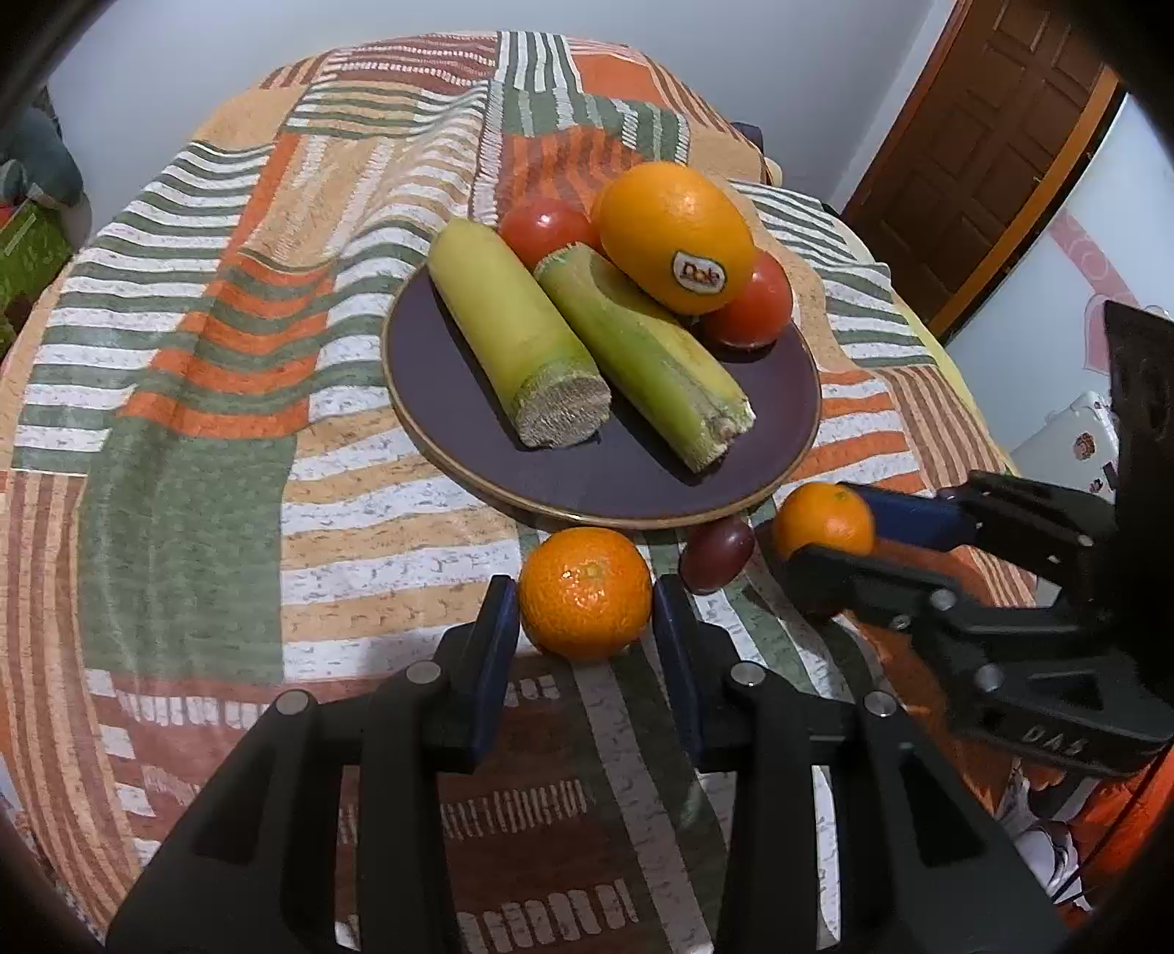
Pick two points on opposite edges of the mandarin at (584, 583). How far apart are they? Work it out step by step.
True size ~ 3.5 cm
Edge pixels: (584, 527), (584, 661)
Apparent size = 661 - 527 = 134 px
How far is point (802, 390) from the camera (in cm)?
18.4
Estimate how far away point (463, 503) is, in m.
0.142
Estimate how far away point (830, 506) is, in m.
0.123
